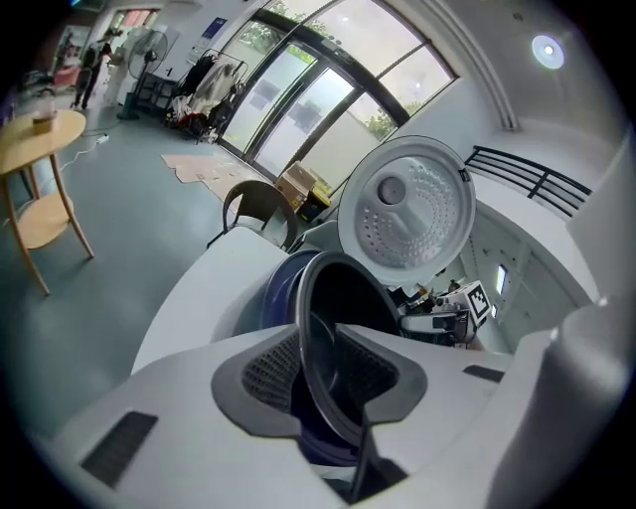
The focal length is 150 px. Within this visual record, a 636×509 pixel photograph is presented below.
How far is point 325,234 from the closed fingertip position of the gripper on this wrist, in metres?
1.138

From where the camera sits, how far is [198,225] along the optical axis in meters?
1.416

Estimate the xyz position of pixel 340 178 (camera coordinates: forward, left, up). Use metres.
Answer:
(3.207, -0.536, 1.692)

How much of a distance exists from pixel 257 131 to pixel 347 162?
80.39 inches

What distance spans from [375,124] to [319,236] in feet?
10.066

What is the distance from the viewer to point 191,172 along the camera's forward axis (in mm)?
1697

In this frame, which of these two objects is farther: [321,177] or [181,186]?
[321,177]

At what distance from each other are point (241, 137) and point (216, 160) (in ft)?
2.939

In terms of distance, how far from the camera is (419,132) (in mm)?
2255

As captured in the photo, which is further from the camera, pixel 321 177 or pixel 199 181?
pixel 321 177

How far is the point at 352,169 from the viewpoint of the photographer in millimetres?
3068

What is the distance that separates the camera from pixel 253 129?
2568 mm

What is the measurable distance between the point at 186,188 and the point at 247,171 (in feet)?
5.412

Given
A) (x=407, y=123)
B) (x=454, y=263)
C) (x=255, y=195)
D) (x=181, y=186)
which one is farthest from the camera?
(x=454, y=263)

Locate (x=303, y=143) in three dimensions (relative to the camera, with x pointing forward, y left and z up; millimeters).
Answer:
(2772, 272, 2297)

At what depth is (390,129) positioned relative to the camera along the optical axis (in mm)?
2505

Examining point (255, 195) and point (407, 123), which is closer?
point (255, 195)

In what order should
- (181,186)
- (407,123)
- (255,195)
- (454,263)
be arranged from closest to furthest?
(255,195) → (181,186) → (407,123) → (454,263)

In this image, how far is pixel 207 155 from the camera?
2191 mm

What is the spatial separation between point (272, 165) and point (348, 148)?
169.2 cm

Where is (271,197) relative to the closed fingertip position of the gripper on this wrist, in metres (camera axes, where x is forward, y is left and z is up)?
(0.993, 0.352, 0.483)

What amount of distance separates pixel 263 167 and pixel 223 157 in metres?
0.914

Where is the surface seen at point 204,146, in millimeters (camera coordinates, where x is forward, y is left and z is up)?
(2283, 2285, 2171)

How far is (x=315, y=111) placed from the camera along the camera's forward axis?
2.385 meters

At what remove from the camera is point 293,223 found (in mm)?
1236

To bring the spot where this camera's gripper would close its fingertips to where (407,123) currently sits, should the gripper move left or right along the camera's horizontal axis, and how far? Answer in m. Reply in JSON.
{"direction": "right", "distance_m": 1.842}
